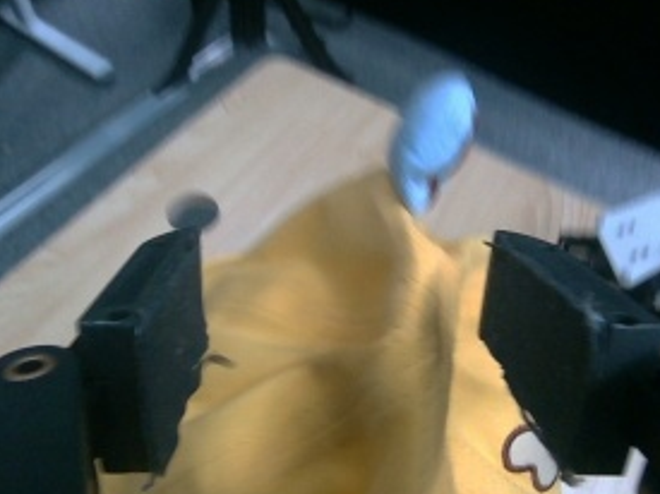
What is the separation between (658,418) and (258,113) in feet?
1.842

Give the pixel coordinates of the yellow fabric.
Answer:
(330,360)

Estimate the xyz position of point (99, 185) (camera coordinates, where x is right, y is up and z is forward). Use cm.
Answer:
(-58.1, 15.4, 127.7)

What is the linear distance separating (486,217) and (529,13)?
1068mm

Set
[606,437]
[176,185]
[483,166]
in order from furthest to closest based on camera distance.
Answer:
1. [483,166]
2. [176,185]
3. [606,437]

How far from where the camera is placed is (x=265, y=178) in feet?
1.754

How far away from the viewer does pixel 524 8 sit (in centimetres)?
136.6

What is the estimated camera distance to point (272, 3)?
167.3 centimetres

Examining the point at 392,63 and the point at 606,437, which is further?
the point at 392,63

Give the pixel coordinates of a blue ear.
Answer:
(435, 137)

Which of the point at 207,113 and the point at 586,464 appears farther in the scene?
the point at 207,113

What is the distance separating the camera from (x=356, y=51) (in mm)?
1625

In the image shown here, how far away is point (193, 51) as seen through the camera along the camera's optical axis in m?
1.427

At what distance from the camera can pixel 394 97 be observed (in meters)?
1.514

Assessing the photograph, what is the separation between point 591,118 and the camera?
146.7 centimetres

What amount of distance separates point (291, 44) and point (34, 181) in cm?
86.1

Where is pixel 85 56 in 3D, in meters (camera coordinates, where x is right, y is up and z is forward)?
(-0.727, 0.566, 1.501)

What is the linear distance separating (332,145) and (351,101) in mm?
79

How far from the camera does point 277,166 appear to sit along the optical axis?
545 mm
